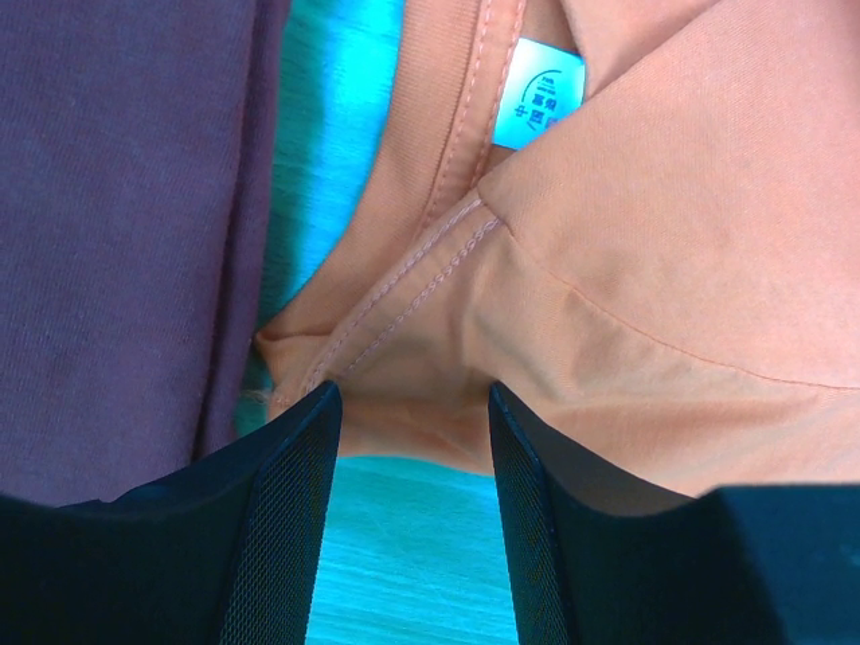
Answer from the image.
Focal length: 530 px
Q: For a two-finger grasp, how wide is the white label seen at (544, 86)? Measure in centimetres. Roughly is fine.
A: 2
